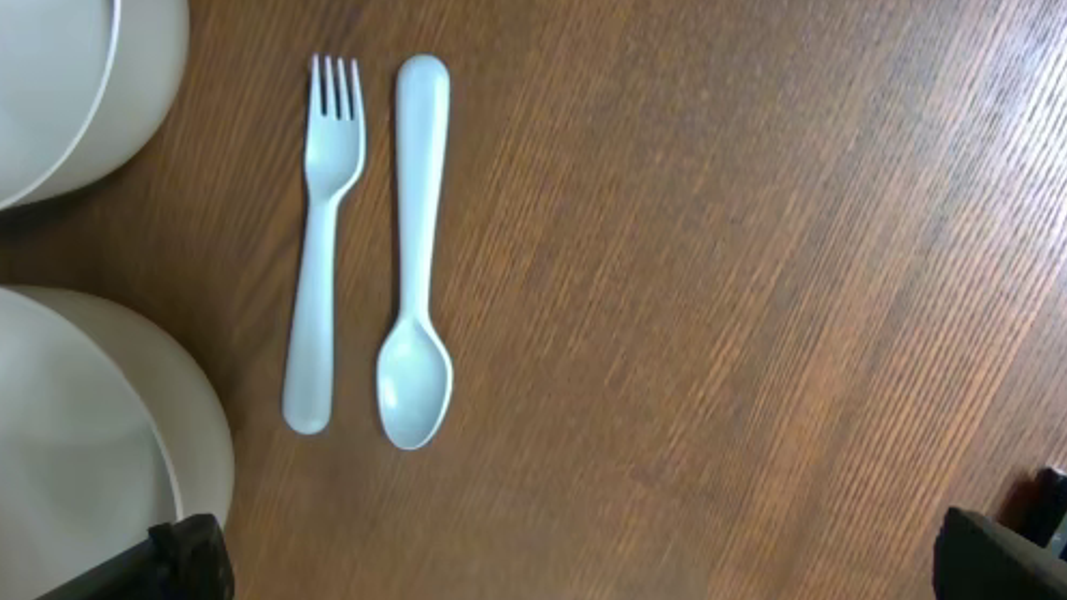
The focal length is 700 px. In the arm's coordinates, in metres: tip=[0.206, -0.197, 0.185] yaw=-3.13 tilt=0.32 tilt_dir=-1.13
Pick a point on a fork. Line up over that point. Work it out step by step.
Fork: pixel (334, 160)
Going straight down, the gripper lands at: (631, 317)
Offset right in the image: about -0.124 m
Offset up in the image: about 0.063 m
Image right, in the arm's axes = (cos(yaw), sin(yaw)) = (cos(-3.13), sin(-3.13)) = (-1.000, -0.012)
Image up, in the arm's axes = (-sin(yaw), cos(yaw)) = (0.012, -1.000)
Move = offset right * image right + offset up * image up = -0.124 * (-1.000, -0.012) + 0.063 * (0.012, -1.000) = (0.125, -0.062) m
Target = tip + move = (0.206, -0.197) + (0.125, -0.062) = (0.331, -0.259) m
Distance to move = sqrt(0.125^2 + (-0.062)^2) = 0.140 m
Lined up before moving (within 0.02 m)? 0.140 >= 0.02, so no
